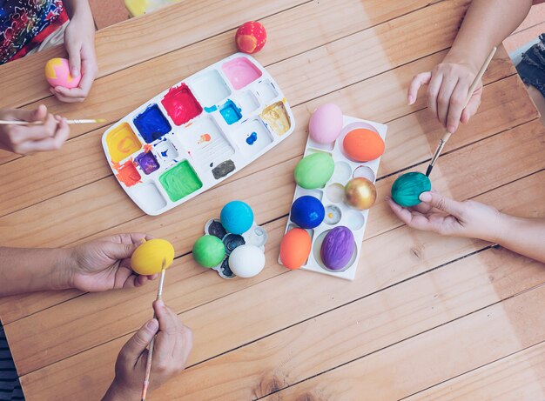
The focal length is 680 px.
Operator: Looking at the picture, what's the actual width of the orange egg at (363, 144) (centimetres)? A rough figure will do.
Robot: 4cm
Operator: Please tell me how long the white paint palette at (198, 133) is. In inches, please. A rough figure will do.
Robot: 10in or so.
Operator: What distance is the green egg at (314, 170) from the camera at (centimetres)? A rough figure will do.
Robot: Close to 86cm.
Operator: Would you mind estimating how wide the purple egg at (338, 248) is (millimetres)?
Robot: 40mm or so.
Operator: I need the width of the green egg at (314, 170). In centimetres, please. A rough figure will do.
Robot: Best guess: 4cm.
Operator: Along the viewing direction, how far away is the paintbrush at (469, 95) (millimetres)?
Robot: Roughly 820mm from the viewpoint.
